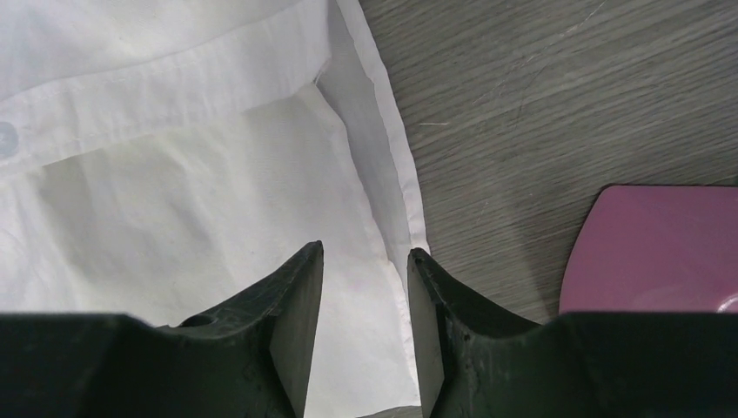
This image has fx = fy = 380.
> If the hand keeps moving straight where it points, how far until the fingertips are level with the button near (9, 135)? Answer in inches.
2.0 inches
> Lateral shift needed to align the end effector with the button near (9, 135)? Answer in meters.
0.162 meters left
